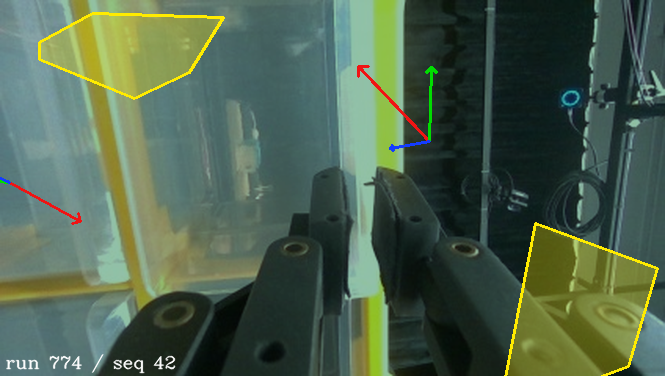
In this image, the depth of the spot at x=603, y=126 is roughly 1.96 m.
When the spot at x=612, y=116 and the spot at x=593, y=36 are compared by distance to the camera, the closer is the spot at x=612, y=116.
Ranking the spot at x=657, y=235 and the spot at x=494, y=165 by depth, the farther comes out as the spot at x=657, y=235.
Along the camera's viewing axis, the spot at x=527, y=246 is 2.03 m out.
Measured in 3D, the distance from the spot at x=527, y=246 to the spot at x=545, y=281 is 0.27 m.
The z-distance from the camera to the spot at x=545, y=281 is 2.09 m.
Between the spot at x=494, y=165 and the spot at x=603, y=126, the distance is 0.68 m.
